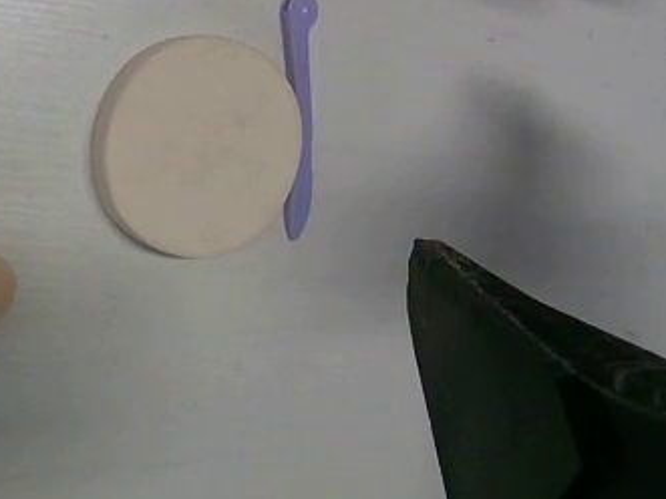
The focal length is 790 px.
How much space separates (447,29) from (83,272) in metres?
0.208

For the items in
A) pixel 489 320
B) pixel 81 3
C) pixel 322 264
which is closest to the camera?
pixel 489 320

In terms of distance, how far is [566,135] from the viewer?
451 mm

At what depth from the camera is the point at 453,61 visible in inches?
15.31

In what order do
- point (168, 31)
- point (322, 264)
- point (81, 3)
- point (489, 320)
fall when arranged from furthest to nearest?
point (322, 264) → point (168, 31) → point (81, 3) → point (489, 320)

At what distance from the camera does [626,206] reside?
0.498 metres

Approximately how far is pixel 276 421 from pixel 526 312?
276 mm

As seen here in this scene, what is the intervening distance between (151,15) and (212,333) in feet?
0.444

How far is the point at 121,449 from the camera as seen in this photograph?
0.325 metres

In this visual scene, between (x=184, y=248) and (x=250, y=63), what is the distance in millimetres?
78

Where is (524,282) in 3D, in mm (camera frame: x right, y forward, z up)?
(103, 455, -17)

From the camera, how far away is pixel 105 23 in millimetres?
279

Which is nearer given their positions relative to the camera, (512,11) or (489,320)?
(489,320)

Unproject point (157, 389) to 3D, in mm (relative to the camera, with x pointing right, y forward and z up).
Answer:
(-73, 329, -58)

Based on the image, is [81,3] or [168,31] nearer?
[81,3]

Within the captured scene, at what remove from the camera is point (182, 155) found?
0.983 ft

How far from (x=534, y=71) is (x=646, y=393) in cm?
36.8

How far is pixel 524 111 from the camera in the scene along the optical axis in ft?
1.400

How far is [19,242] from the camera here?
27.8 centimetres

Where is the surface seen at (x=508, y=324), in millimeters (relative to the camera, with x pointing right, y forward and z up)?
(21, 104, -9)

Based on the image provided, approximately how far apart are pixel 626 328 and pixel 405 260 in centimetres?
19.5

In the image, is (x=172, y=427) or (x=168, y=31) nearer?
(x=168, y=31)

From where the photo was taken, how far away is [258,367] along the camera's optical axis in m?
0.358
